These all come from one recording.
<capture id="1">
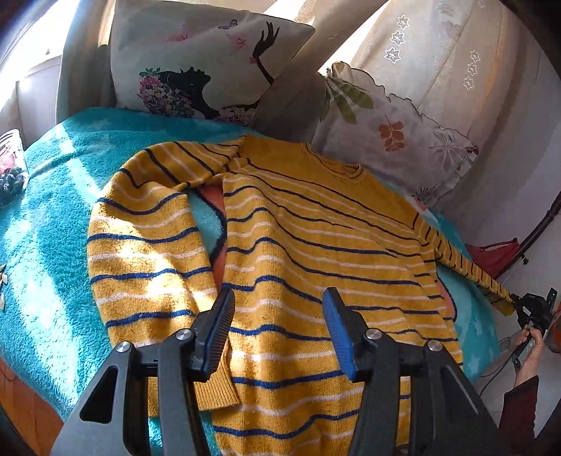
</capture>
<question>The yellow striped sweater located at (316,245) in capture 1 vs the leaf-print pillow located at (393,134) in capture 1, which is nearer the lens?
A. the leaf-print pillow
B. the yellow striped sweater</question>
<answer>B.</answer>
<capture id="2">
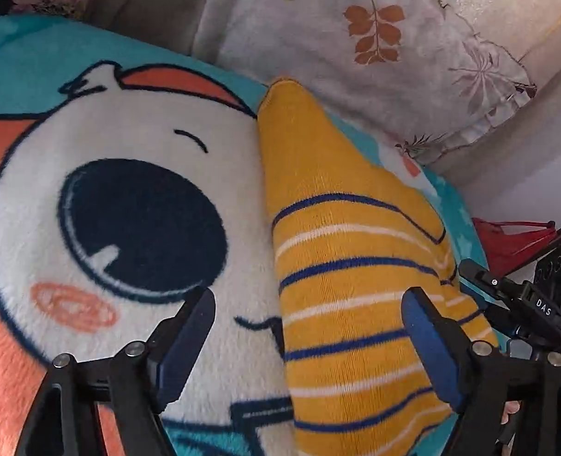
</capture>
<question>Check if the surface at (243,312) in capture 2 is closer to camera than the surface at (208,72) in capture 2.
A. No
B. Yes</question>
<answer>B.</answer>
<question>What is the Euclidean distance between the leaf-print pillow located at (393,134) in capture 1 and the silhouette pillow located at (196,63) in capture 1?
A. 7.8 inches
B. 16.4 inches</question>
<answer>B.</answer>
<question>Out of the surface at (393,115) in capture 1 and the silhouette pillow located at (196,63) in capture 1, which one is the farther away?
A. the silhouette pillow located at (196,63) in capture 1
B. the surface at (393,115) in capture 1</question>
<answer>B.</answer>
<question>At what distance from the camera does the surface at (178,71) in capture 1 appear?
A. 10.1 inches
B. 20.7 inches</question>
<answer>A.</answer>
